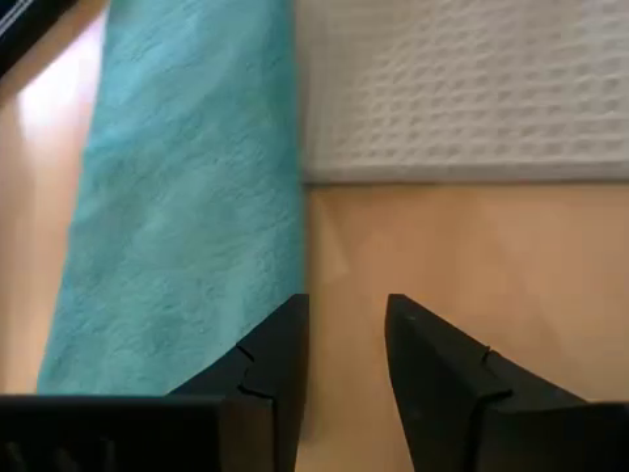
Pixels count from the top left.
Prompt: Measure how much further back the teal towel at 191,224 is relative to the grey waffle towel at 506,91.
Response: It's 5.1 centimeters farther away.

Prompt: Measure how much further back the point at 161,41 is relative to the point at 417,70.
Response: It's 9.2 centimeters farther away.

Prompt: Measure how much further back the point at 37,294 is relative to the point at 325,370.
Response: It's 9.8 centimeters farther away.

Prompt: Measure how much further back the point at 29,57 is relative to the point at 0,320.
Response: It's 9.3 centimeters farther away.

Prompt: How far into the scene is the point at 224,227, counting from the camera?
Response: Roughly 18.2 centimeters.

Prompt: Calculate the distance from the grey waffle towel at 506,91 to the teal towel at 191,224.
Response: My estimate is 13.6 centimeters.

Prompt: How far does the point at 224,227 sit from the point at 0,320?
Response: roughly 17.7 centimeters

